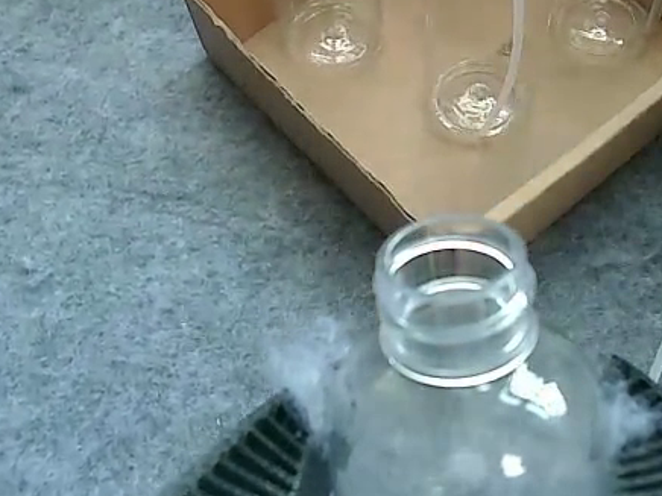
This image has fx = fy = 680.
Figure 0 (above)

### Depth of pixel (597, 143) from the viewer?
roughly 20.0cm

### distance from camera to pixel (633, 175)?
roughly 24.1cm

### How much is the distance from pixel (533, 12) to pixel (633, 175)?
roughly 8.4cm

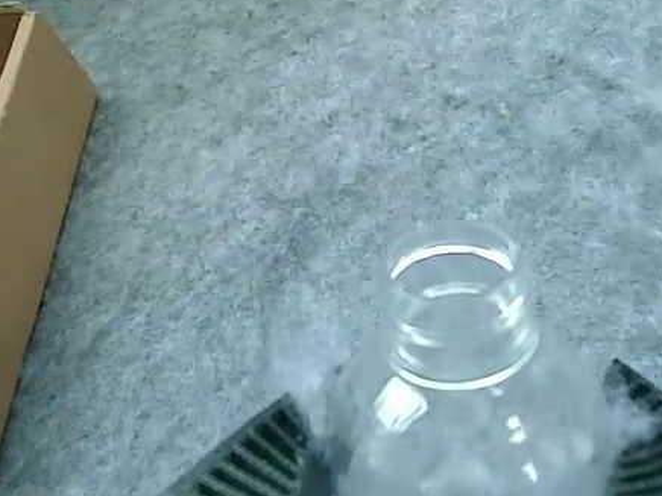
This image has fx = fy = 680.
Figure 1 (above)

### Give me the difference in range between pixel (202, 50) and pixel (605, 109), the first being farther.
roughly 5.8cm

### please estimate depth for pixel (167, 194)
roughly 24.5cm

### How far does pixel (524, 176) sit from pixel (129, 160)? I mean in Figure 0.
roughly 14.9cm

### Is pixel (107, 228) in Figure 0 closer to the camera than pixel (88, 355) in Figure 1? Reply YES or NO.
NO

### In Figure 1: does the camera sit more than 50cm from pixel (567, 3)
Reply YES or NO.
NO

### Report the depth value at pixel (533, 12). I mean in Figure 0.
roughly 27.9cm

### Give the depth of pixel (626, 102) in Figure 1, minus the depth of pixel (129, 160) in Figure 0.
-5.9cm

